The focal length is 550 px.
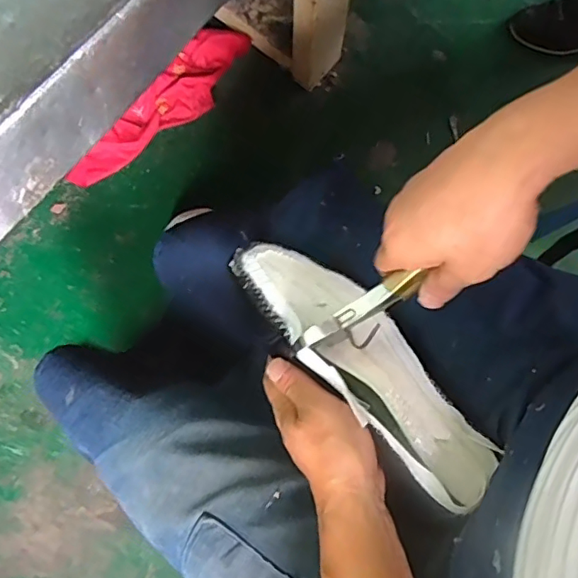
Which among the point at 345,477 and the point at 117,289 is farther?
the point at 117,289

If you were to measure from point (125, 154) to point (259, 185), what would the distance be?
0.262 m

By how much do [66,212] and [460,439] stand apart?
0.876 metres

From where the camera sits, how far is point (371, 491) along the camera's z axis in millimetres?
365

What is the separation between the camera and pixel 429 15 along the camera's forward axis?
1124mm

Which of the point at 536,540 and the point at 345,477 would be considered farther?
the point at 345,477

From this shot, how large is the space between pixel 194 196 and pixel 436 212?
785mm

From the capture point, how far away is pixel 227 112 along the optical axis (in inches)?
40.51

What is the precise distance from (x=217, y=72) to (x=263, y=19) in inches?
5.02

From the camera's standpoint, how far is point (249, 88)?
40.56 inches

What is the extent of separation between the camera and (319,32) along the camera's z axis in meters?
0.902

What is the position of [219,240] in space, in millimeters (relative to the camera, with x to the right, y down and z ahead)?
(-70, -49, 555)

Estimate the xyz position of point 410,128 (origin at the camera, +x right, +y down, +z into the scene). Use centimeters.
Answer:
(23.9, -31.5, 106.8)

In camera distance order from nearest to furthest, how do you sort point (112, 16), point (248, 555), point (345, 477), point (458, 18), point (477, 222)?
point (477, 222), point (112, 16), point (345, 477), point (248, 555), point (458, 18)

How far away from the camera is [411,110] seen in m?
1.078

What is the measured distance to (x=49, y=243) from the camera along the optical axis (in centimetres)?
102.4

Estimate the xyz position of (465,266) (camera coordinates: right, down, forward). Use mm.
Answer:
(99, -13, 304)

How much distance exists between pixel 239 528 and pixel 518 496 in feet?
0.675

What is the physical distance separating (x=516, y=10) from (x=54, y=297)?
3.538 ft

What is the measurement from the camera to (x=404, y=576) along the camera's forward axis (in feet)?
1.136

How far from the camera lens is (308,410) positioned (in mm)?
380

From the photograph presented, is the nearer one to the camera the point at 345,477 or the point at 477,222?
the point at 477,222

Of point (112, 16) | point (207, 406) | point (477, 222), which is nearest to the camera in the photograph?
point (477, 222)
